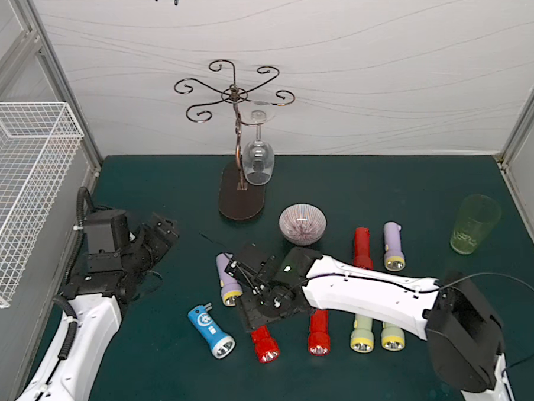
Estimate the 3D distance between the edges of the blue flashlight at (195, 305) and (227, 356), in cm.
12.2
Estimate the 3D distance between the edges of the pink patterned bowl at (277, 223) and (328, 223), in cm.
12.4
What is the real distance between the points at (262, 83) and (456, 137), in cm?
59.8
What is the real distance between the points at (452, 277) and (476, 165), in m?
0.803
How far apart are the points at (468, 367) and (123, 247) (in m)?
0.505
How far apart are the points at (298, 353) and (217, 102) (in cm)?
54.0
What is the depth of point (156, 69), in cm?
104.7
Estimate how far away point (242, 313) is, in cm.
78.4
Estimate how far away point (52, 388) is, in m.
0.444
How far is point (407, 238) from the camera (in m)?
1.042
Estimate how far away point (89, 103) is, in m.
1.121
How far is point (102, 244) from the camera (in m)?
0.637
